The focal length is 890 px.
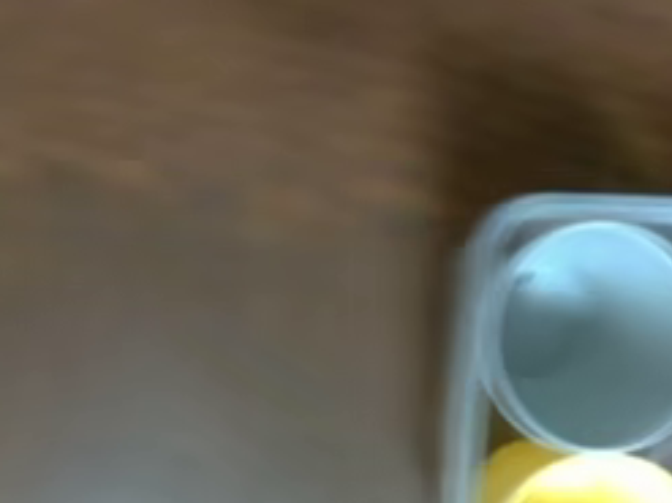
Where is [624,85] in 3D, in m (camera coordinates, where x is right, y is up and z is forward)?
(0.124, 0.071, 0.385)

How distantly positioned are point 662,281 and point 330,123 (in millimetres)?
150

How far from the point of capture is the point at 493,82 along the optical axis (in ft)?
1.248

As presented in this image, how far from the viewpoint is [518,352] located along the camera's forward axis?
0.374 m

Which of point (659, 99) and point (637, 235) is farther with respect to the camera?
point (659, 99)

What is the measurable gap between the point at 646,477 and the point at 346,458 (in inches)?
5.06

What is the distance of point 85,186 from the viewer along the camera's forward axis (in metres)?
0.366

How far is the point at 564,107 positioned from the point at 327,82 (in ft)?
0.335

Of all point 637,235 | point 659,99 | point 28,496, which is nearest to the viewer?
point 637,235

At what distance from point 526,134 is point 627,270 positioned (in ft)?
0.286

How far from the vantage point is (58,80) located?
366 mm

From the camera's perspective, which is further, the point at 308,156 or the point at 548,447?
the point at 308,156

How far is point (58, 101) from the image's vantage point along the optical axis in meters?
0.366

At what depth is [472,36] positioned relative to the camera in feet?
1.247

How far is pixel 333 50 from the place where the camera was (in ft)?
1.231

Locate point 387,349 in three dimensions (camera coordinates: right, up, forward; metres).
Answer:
(0.022, -0.042, 0.375)

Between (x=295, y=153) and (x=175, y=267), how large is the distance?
6.9 centimetres

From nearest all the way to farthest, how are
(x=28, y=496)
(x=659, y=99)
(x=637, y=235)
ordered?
(x=637, y=235) → (x=28, y=496) → (x=659, y=99)

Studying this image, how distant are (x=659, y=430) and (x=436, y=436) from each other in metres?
0.108

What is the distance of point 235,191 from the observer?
1.217 feet

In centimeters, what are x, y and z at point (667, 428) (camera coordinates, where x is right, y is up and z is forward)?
(11.1, -5.9, 29.2)

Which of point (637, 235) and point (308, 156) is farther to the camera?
point (308, 156)

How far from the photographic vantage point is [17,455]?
36.1 cm
